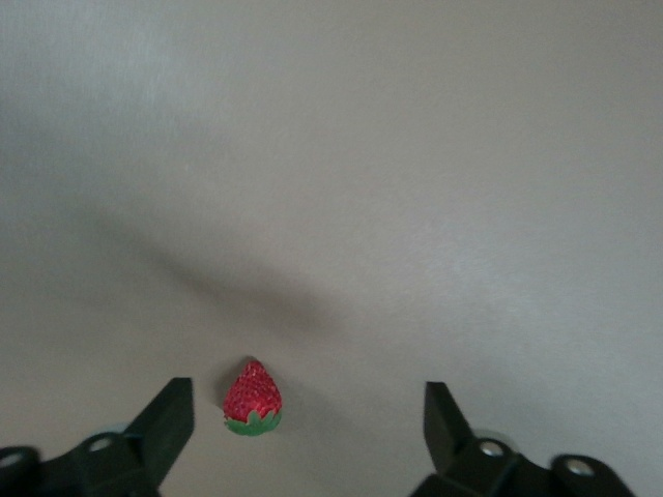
Input: Left or right: which way must the jaws travel to line up with the small red strawberry?
Output: left
Input: From the camera, how far is the small red strawberry, in centimetres? No need to be exact. Digits only.
Output: 20
